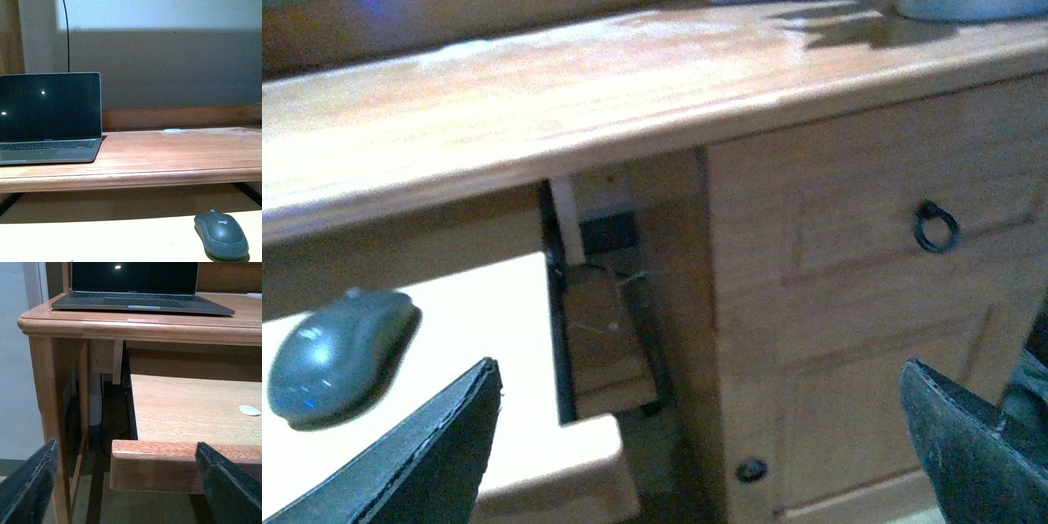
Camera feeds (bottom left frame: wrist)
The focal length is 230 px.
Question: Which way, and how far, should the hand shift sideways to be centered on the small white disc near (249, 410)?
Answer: About 167 mm to the right, I think.

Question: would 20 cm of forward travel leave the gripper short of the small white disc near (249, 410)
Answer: No

